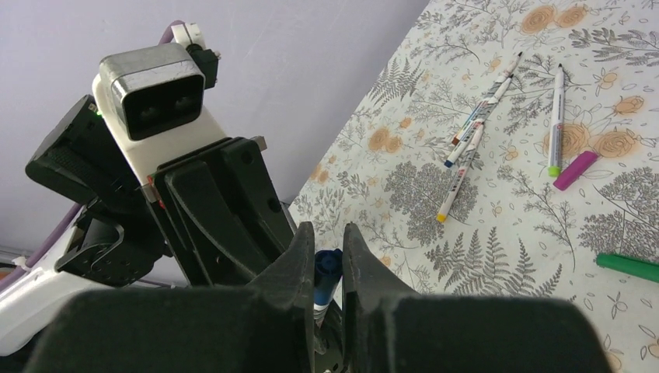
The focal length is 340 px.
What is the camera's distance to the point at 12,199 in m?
0.56

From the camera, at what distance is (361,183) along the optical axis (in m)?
0.55

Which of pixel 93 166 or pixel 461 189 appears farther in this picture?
pixel 461 189

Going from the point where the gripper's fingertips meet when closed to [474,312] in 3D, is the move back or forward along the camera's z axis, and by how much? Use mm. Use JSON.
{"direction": "back", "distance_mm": 116}

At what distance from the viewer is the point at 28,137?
52.6cm

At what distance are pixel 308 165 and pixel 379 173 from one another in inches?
9.25

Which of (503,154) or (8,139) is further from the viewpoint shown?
(8,139)

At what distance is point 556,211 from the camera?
317mm

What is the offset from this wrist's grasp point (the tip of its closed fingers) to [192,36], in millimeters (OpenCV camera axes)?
(-81, -107, 45)

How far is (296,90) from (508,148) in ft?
1.32

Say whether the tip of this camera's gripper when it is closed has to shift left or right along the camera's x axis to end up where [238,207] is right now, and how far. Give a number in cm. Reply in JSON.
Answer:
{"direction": "left", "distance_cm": 5.5}

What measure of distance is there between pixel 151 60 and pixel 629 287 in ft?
1.18

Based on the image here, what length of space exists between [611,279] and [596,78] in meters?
0.20

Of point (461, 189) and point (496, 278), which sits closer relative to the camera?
point (496, 278)

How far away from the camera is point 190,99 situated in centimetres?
18.2

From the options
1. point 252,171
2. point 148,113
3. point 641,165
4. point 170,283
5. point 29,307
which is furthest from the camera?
point 170,283

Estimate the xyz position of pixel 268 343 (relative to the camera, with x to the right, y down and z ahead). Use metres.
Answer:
(-0.008, 0.019, 0.041)

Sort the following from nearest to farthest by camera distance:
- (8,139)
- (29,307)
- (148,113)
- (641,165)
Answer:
1. (148,113)
2. (641,165)
3. (29,307)
4. (8,139)

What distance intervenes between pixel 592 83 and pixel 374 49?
406 millimetres

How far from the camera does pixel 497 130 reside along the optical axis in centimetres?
39.9

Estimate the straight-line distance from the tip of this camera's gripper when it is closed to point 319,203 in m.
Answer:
0.47

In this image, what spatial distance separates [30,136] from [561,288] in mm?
737

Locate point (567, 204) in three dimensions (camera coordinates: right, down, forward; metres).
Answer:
(0.220, 0.013, 0.312)

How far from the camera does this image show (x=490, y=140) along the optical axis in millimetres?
401

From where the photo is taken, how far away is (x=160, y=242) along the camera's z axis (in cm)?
28.7

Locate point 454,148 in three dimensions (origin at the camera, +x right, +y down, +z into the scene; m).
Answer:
(0.159, -0.056, 0.439)

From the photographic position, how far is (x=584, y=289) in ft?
0.91
